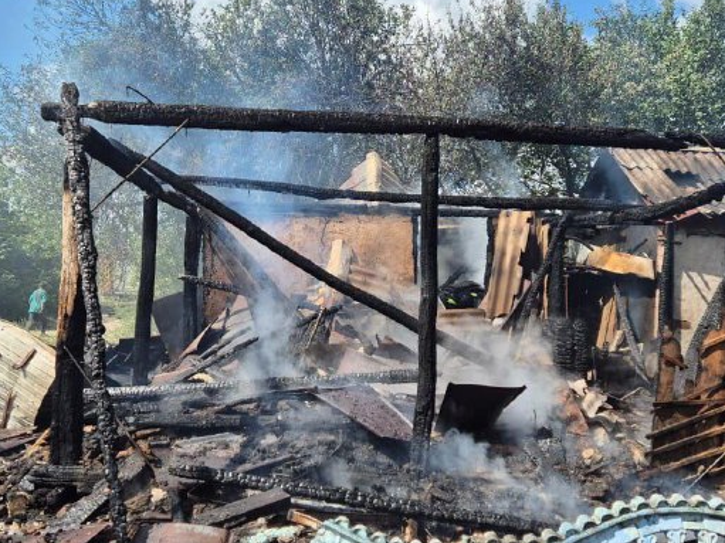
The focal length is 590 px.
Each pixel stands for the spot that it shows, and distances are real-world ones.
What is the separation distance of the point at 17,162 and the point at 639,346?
2700 cm

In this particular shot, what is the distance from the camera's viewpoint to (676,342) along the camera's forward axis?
6.10m

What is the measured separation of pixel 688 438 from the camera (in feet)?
17.9

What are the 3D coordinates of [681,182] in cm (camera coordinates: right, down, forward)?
(817, -227, 1571)

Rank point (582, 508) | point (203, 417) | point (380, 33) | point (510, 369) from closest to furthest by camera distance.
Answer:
point (582, 508), point (203, 417), point (510, 369), point (380, 33)

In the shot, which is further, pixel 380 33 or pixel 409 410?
pixel 380 33

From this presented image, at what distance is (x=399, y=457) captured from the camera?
5.79 meters

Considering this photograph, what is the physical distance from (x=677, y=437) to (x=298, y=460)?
3.58 m

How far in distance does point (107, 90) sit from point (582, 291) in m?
21.0

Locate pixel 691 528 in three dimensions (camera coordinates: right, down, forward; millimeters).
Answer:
(1973, 1548, 3568)

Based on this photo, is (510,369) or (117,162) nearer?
(117,162)

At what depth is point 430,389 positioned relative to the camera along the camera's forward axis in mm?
5110

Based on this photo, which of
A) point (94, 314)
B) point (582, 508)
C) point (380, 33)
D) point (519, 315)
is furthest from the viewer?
point (380, 33)

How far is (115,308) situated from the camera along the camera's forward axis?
81.0 feet

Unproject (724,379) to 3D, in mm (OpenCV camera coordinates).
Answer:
(3268, 985, 5461)

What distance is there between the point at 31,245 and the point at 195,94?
30.2 ft

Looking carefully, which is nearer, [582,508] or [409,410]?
[582,508]

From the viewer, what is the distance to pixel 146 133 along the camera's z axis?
24.8 metres

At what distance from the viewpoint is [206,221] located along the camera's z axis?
862 centimetres

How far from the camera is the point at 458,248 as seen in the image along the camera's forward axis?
18209mm

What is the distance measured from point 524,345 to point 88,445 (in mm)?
6651

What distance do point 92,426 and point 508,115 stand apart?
1924 centimetres

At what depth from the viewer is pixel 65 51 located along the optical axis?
1003 inches
